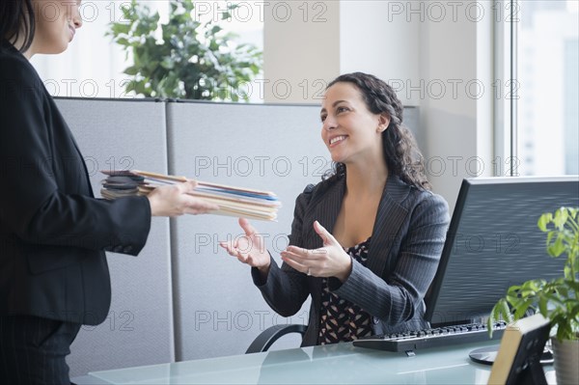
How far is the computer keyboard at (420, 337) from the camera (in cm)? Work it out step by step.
Endpoints: (354, 346), (506, 325)
Real size ≈ 36.7 cm
Size in the image = sqrt((506 - 354)^2 + (346 - 325)^2) = 153 px
Focal length ≈ 800 px
Depth = focal length * real size / size in the image = 800 * 36.7 / 153 = 191.9 cm
